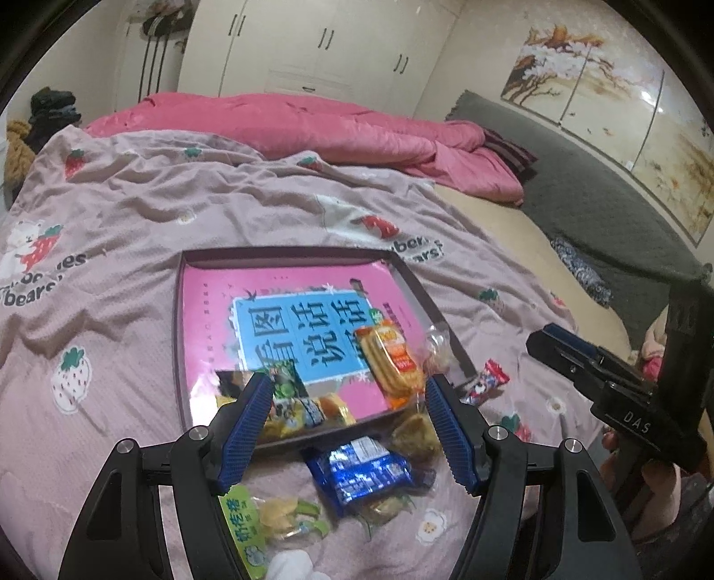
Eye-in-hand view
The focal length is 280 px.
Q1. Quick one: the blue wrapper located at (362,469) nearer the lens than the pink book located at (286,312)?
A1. yes

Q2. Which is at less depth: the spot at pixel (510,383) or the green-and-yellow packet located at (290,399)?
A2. green-and-yellow packet located at (290,399)

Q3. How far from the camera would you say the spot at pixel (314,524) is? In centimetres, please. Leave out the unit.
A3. 15.3

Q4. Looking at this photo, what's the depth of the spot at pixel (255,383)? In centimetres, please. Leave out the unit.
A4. 10.4

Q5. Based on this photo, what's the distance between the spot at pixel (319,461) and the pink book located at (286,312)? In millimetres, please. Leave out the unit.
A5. 163

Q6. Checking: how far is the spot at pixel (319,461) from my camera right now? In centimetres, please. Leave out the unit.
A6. 19.3

